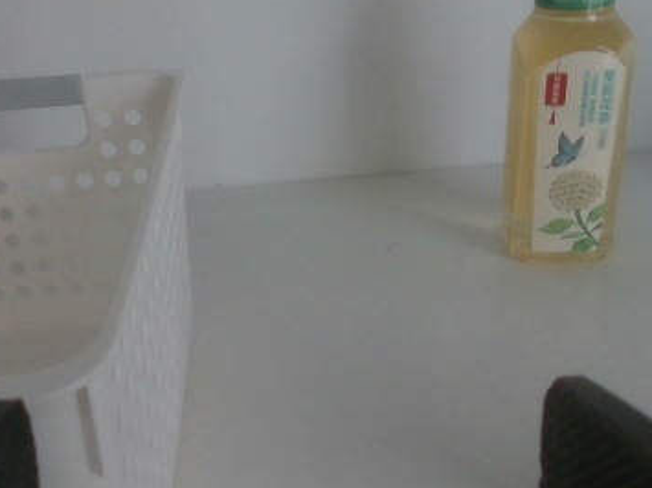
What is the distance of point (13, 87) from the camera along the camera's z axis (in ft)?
1.341

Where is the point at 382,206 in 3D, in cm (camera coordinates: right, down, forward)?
(4.0, -2.7, 59.1)

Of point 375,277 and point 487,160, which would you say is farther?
point 487,160

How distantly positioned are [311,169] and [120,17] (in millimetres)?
178

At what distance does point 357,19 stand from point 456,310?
0.232 meters

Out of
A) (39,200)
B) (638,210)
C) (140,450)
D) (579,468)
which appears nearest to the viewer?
(579,468)

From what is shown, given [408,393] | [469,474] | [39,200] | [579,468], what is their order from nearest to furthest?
[579,468], [469,474], [408,393], [39,200]

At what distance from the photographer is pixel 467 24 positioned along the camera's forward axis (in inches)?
23.25

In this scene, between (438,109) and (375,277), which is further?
(438,109)

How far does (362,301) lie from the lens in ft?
1.565

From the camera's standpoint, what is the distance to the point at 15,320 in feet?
1.503

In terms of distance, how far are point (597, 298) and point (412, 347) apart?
0.368 feet

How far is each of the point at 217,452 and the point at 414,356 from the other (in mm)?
115

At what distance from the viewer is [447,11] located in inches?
23.02

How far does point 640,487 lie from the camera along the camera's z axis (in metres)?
0.094

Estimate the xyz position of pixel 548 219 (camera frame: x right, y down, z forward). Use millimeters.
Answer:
(126, -14, 481)

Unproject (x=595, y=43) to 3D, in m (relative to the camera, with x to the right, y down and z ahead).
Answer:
(0.138, -0.103, 0.435)

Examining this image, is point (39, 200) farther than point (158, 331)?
Yes

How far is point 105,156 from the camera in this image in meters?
0.422

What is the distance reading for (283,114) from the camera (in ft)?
2.005

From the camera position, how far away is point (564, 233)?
0.485 meters

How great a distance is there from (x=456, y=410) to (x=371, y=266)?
0.143 meters

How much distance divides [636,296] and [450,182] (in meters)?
0.187
